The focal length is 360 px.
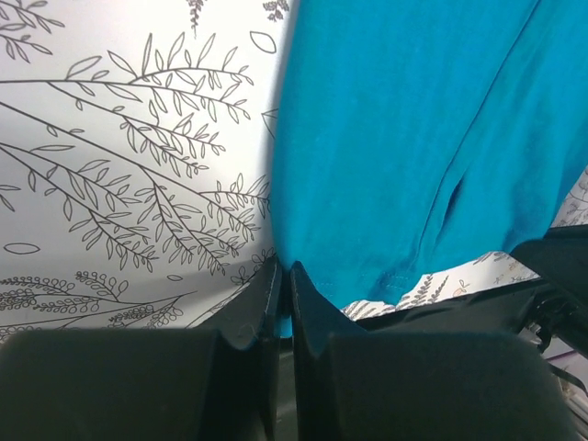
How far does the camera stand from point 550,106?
177 millimetres

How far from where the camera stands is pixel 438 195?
174 millimetres

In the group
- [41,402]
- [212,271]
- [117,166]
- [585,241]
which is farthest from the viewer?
[585,241]

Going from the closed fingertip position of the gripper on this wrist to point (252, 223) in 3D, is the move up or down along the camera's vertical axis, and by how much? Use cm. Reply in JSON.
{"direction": "up", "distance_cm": 1.8}

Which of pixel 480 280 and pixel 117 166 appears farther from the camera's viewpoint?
pixel 480 280

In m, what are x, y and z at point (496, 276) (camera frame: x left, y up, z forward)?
(-0.161, -0.040, 0.274)

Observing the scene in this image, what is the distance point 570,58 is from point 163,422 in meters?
0.219

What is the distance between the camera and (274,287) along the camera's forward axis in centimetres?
11.0

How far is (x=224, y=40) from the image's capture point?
97mm

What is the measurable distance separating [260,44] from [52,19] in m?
0.050

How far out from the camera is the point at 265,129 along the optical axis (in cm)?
11.7

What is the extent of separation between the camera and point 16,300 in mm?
108

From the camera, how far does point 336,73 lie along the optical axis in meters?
0.116

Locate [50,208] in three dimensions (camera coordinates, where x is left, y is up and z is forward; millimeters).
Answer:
(65, 4, 99)

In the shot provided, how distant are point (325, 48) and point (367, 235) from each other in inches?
3.30

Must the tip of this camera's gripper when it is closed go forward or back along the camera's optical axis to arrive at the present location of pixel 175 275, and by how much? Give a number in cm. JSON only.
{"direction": "back", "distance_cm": 1.9}

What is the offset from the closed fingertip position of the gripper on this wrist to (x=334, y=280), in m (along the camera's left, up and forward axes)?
(-0.024, -0.009, 0.021)

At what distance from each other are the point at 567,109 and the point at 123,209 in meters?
0.217

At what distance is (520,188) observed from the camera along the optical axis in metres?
0.204

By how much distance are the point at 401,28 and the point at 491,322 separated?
306 mm

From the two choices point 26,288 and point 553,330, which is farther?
point 553,330

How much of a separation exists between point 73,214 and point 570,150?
253 millimetres

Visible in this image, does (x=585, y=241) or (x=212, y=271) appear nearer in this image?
(x=212, y=271)

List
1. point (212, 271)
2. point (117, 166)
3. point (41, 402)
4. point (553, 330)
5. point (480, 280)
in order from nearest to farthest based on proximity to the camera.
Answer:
point (41, 402)
point (117, 166)
point (212, 271)
point (480, 280)
point (553, 330)

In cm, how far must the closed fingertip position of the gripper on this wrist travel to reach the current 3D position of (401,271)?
7.5

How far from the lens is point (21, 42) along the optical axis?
0.078 meters

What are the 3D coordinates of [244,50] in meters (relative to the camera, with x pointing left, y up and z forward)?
(0.012, 0.049, 0.101)
